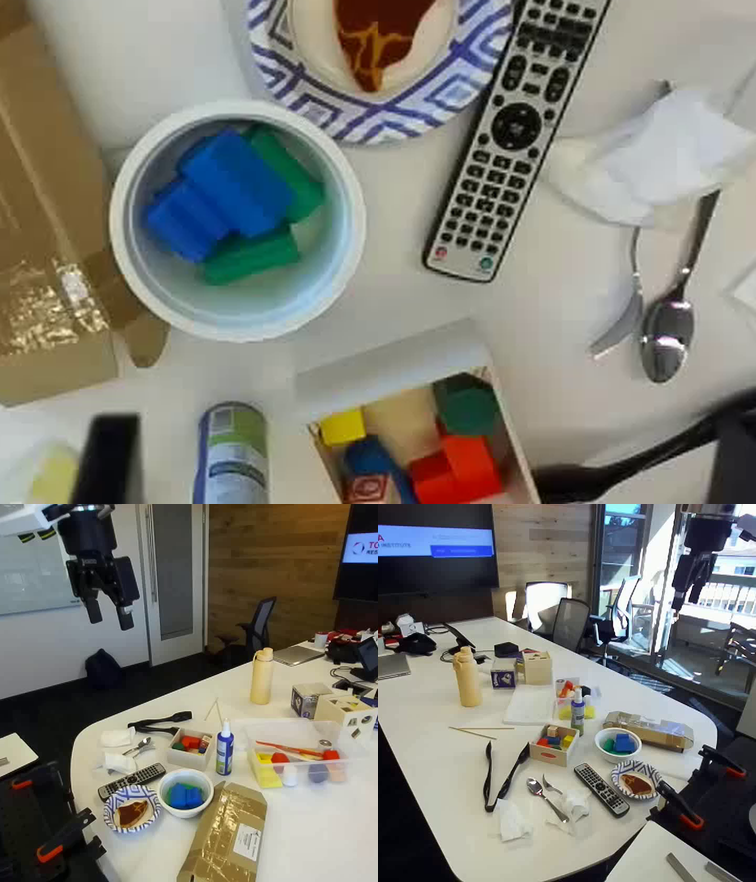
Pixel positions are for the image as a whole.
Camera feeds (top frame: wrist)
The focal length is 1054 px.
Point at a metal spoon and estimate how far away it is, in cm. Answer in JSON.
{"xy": [667, 342], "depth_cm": 71.5}
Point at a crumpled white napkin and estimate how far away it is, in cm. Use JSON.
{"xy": [676, 153], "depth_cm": 63.5}
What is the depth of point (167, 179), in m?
0.661
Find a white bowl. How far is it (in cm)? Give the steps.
Location: (339, 261)
Opposite edges: (110, 221), (365, 221)
Size in the image = 365 - 110 = 255 px
Actual size: about 15.6 cm
Depth = focal length * actual size / size in the image = 1054 * 15.6 / 255 = 64.5 cm
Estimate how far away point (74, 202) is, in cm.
64.4
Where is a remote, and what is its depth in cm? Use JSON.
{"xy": [519, 119], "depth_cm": 64.8}
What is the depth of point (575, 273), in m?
0.713
